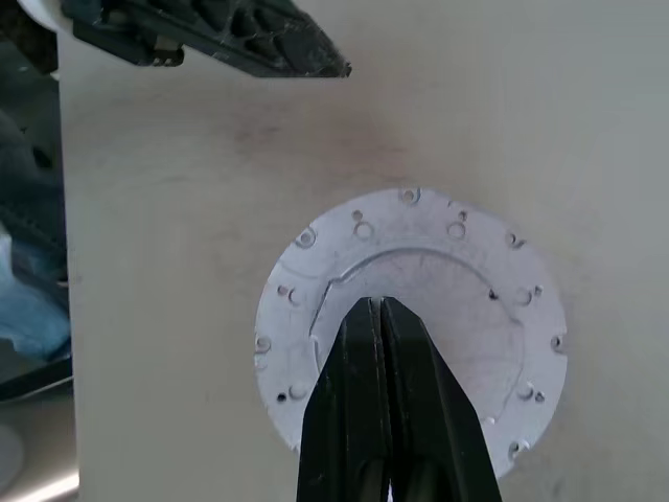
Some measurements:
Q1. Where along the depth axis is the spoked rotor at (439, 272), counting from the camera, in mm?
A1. ~113 mm

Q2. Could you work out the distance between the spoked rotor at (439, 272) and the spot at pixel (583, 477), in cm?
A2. ~7.7 cm

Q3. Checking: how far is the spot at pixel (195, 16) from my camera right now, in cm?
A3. ~13.0 cm

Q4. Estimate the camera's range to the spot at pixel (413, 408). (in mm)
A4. ~64 mm

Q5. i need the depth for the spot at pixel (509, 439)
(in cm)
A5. ~10.5 cm

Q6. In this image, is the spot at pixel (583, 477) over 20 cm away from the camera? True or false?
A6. false

